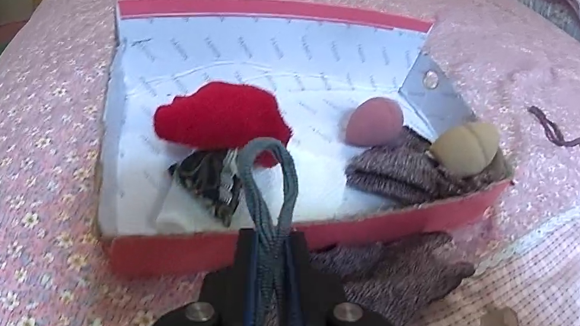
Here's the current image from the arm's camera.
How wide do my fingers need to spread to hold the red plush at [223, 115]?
3.9 cm
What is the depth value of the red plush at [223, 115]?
20.1 cm
